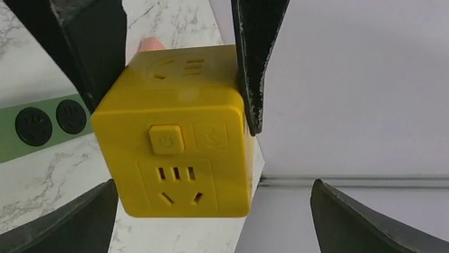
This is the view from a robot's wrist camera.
1. Does the yellow cube plug come in wider than 4 cm?
Yes.
2. The green two-hole socket block @ (7, 133) is fixed. To meet it, should the yellow cube plug go farther from the camera or closer to the camera? Reply with one of those two words.
farther
3. Taking the yellow cube plug as the fixed target, in which direction, right or left, must the green two-hole socket block @ (7, 133) travel within the frame?
right
